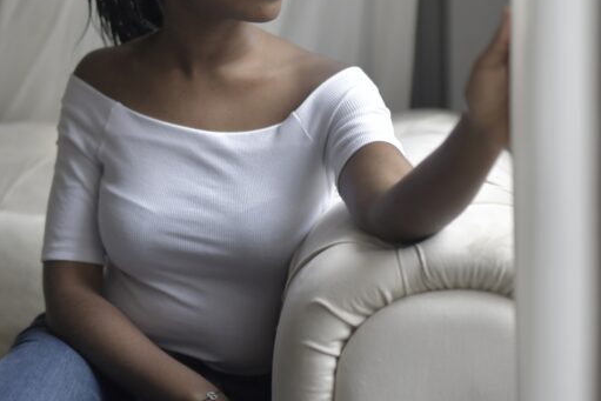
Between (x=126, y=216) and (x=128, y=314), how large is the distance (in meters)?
0.09

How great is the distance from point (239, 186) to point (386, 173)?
0.49 ft

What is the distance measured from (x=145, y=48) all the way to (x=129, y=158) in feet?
0.36

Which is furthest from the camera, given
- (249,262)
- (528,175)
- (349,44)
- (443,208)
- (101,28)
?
(349,44)

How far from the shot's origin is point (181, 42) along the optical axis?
1.06 m

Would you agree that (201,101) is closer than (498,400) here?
No

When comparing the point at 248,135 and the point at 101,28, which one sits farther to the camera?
the point at 101,28

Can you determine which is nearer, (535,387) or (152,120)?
(535,387)

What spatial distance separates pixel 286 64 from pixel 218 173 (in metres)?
0.12

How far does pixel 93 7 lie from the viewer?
1.46 metres

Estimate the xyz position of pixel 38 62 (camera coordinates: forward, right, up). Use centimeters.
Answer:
(155, -34, 18)

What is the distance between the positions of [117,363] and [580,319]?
0.48 metres

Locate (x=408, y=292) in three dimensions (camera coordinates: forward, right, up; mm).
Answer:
(828, 73, -62)

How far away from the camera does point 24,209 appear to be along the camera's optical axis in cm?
143

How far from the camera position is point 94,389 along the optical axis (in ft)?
3.33

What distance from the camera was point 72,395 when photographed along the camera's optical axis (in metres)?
0.98

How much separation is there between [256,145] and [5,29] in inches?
26.5

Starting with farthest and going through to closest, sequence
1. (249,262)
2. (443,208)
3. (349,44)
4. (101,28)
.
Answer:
(349,44), (101,28), (249,262), (443,208)

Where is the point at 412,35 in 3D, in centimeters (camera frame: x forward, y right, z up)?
(152, 14, 21)

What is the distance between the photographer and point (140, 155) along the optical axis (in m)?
1.04

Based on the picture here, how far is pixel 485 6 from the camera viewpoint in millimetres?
1579

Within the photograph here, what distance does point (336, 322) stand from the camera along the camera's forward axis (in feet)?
2.73

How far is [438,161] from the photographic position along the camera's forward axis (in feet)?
2.63
